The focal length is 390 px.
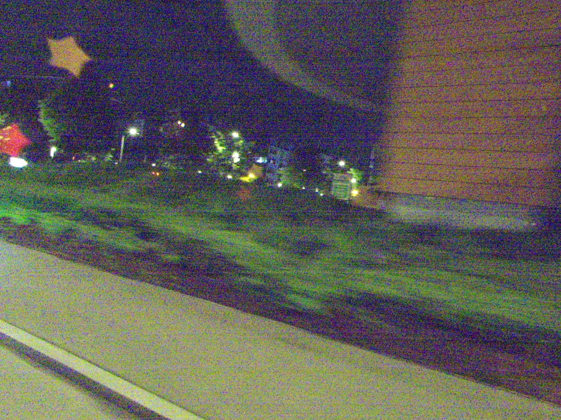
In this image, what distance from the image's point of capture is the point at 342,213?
8.35 m

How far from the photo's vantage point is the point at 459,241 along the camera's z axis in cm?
627

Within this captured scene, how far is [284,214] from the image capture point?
838cm

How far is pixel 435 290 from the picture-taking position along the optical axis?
5.14m

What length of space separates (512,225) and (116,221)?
8.24 m

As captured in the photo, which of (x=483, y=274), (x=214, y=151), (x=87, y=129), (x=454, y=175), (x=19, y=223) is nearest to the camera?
(x=483, y=274)

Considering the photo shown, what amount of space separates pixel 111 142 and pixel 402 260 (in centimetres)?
4115

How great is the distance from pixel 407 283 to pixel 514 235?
9.58 ft

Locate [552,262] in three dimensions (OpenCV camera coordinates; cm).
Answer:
(390, 73, 534)

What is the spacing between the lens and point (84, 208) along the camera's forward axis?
9.96m

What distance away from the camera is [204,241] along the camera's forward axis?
22.0 feet

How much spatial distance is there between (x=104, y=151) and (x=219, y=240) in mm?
39320

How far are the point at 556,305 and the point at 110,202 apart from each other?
9701 millimetres

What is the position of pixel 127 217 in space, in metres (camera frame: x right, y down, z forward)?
(-3.40, 0.17, 8.86)

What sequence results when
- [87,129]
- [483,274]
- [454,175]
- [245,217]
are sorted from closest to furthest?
[483,274]
[454,175]
[245,217]
[87,129]

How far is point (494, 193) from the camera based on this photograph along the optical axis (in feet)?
22.7

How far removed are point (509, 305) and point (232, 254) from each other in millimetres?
3958

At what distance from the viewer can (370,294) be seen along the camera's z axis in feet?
16.6

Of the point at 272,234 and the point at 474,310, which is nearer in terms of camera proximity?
the point at 474,310

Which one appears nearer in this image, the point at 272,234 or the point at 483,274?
the point at 483,274

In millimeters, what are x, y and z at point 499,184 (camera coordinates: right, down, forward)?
(3996, -450, 6892)

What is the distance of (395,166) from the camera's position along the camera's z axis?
792 cm
